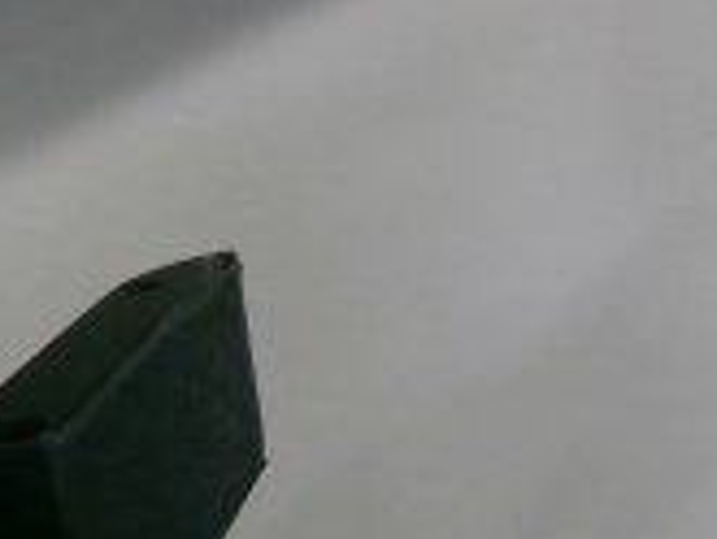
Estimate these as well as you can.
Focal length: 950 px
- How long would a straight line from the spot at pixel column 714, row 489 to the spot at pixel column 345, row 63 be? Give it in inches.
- 4.7 in
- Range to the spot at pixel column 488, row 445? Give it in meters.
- 0.170 m
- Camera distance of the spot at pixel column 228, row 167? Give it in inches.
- 8.0 in
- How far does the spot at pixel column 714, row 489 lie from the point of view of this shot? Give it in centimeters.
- 16.2 cm
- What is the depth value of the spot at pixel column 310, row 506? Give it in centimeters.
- 16.7 cm
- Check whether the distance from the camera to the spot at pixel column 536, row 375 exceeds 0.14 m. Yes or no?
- yes
